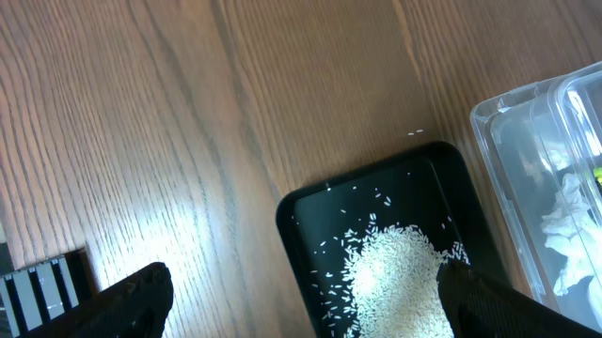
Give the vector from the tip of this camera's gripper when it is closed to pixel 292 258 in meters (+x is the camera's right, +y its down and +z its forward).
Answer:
(-0.010, 0.054, 0.206)

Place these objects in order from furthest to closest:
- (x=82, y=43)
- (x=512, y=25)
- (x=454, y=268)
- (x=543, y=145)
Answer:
(x=512, y=25)
(x=82, y=43)
(x=543, y=145)
(x=454, y=268)

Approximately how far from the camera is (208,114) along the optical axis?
1.040 feet

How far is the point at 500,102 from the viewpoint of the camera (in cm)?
32.6

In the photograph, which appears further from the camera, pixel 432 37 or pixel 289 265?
pixel 432 37

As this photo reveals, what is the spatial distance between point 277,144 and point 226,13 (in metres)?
0.152

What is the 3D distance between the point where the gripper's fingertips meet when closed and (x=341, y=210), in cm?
22.4

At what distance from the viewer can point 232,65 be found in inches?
12.69

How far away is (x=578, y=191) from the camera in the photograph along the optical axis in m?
0.295

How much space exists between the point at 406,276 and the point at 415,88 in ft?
0.657

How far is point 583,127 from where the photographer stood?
308mm

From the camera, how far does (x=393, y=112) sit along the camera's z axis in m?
0.329

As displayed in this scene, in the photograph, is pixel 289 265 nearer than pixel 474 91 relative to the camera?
Yes

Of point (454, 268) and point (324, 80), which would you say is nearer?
point (454, 268)

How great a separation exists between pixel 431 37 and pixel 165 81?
0.962ft

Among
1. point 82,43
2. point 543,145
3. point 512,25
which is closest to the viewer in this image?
point 543,145

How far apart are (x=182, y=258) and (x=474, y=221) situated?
0.293 m

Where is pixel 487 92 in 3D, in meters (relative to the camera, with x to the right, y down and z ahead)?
(0.206, -0.087, 0.338)

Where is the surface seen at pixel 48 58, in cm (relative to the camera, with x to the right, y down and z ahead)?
(-26.2, -11.5, 31.2)

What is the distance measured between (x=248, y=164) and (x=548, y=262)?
32.7cm

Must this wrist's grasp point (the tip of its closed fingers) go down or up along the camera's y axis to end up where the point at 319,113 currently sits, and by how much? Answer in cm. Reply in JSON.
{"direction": "up", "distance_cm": 9.4}

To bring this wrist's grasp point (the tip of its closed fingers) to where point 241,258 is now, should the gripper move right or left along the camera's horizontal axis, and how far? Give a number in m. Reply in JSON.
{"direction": "left", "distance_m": 0.061}

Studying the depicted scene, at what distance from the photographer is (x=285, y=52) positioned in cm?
32.7

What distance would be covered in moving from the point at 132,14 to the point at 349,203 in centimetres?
30.4

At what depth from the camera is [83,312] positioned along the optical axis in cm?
6.2

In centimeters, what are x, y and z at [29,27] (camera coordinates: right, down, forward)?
(-28.2, -14.7, 31.3)

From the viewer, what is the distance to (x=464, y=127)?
333mm
